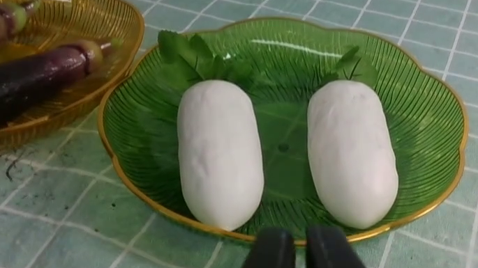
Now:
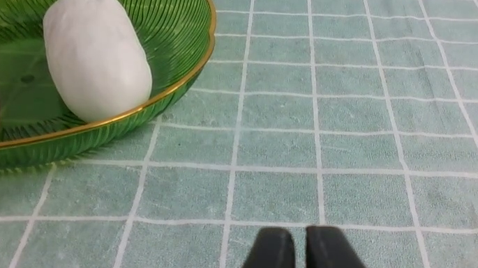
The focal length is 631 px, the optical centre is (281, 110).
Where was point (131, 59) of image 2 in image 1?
[384, 169]
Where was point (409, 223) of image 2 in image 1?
out of view
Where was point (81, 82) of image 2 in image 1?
[338, 184]
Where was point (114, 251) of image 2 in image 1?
out of view
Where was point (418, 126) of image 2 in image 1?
out of view
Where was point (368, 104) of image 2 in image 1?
out of view
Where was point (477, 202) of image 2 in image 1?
out of view
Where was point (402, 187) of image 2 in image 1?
out of view
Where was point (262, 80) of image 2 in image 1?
out of view
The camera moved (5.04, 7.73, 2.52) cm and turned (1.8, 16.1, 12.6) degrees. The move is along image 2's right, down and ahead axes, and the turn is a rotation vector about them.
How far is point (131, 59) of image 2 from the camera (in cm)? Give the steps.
Match in image 1: (384, 169)
Lens distortion: small
With the camera's turn undone = (384, 169) rotated by (-1.8, -16.1, -12.6) degrees = (219, 184)
Shift in y = 184 - 59 = 125 px
Pixels from centre = 184 - 110 = 74 px
Depth = (focal length × move down - pixels from centre × move ahead) / shift = (631 × 7.73 - 74 × 2.52) / 125 = (4877.63 - 186.48) / 125 = 4691.15 / 125 = 37.5 cm
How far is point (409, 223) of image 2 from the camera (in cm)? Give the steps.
Match in image 1: out of view, so can't triangulate
Estimated depth ≈ 33.0 cm
